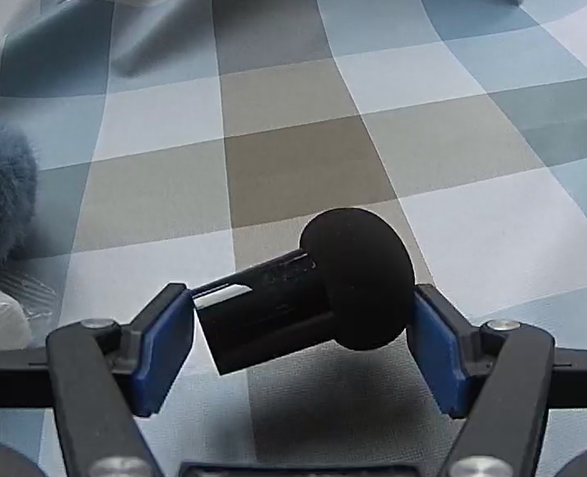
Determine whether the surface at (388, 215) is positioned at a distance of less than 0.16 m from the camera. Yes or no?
no

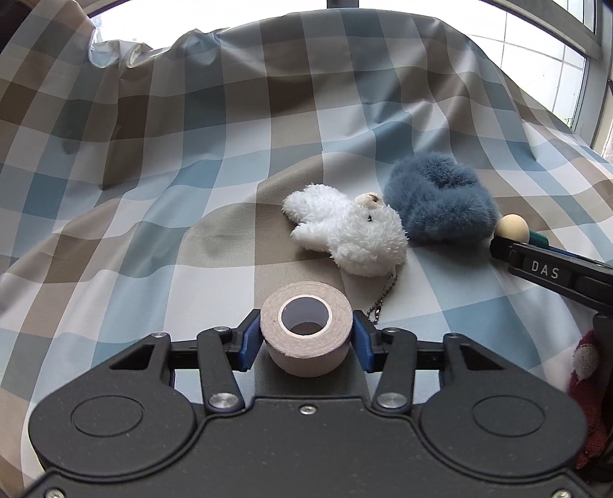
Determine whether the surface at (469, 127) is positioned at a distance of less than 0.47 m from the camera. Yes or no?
yes

